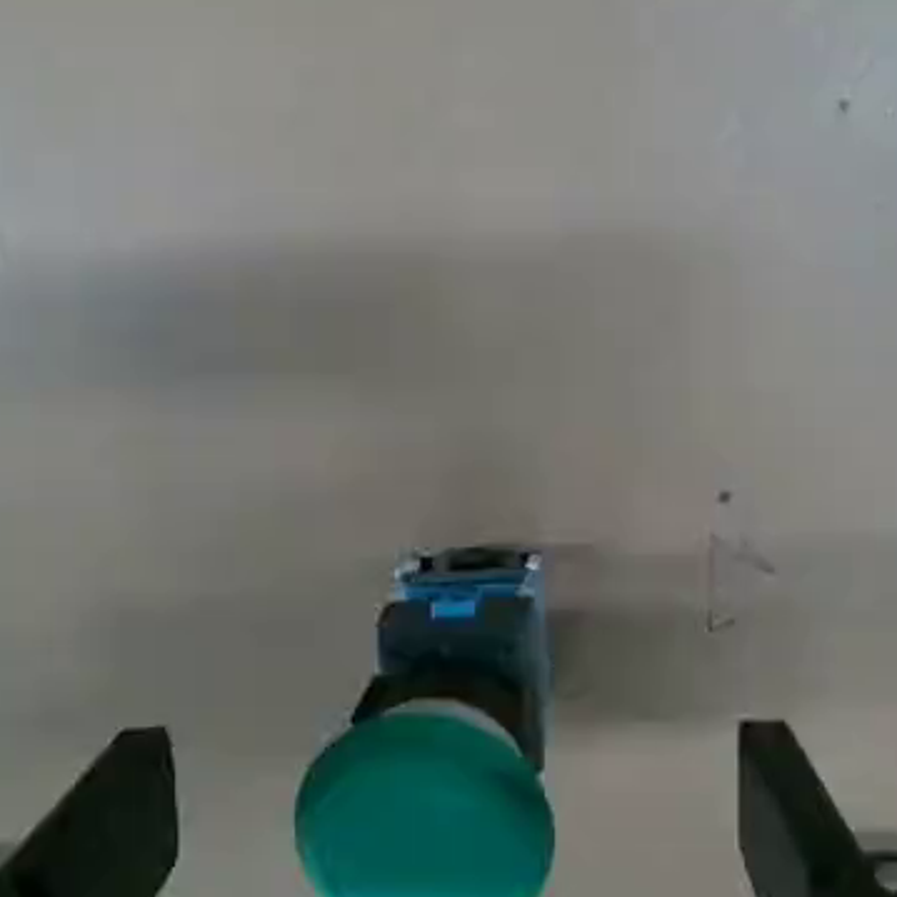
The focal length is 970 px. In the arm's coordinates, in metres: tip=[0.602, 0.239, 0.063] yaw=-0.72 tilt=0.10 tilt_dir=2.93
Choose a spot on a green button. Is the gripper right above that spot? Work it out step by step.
Green button: at (428, 828)
Going straight down, the gripper lands at: (464, 730)
Error right in the picture ≈ -0.003 m
Error up in the picture ≈ -0.006 m
Picture right, in the arm's axes = (cos(yaw), sin(yaw)) = (cos(-0.72), sin(-0.72)) = (0.752, -0.659)
Picture up, in the arm's axes = (-sin(yaw), cos(yaw)) = (0.659, 0.752)
Move = error right * picture right + error up * picture up = -0.003 * (0.752, -0.659) + (-0.006) * (0.659, 0.752) = (-0.006, -0.003) m
New position = tip + move = (0.602, 0.239) + (-0.006, -0.003) = (0.596, 0.236) m
Length of the move = sqrt((-0.006)^2 + (-0.003)^2) = 0.007 m
Lined up (within 0.02 m)? 0.007 < 0.02, so yes
